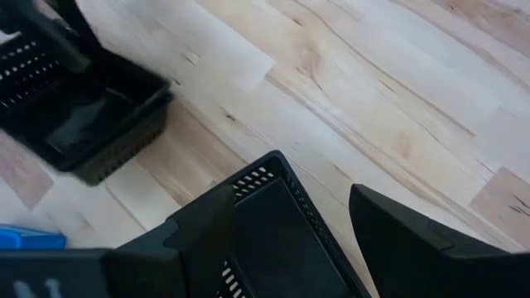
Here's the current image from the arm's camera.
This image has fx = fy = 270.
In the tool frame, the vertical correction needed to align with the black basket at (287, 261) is 13 cm down.
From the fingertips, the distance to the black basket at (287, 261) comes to 16 cm.
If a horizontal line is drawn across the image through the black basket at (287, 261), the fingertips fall above it.
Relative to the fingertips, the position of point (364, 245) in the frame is lower.
